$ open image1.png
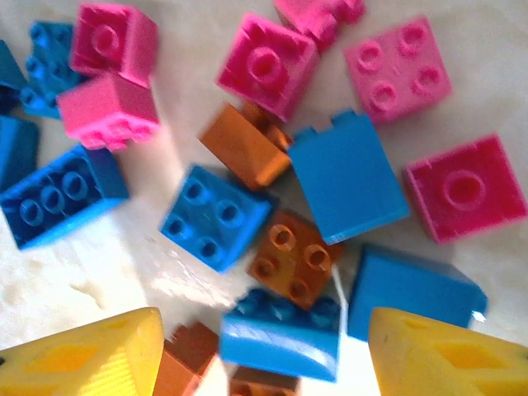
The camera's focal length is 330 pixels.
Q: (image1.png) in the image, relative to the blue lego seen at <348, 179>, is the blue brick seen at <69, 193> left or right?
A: left
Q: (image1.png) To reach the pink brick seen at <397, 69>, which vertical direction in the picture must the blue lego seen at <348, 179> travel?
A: up
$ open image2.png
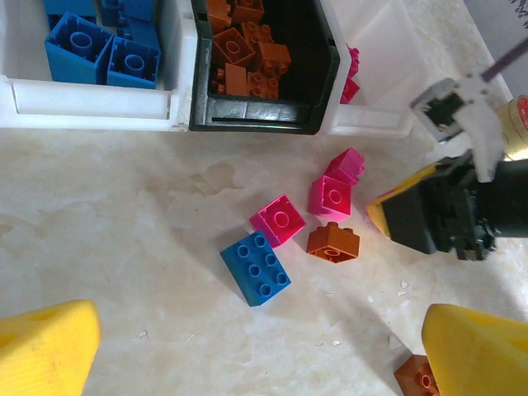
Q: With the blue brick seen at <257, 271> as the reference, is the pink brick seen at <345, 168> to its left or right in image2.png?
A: right
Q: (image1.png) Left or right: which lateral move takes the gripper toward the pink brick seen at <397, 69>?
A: right
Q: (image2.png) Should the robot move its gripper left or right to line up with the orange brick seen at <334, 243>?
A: right
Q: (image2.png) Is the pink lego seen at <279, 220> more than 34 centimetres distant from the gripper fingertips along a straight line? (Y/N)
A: N
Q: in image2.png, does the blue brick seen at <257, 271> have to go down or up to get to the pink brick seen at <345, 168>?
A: up
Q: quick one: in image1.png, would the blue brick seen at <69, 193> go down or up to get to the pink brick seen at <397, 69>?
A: up
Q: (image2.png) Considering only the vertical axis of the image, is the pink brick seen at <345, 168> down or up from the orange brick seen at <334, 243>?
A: up
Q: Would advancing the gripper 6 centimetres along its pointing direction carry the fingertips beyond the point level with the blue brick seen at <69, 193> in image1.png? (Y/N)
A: N
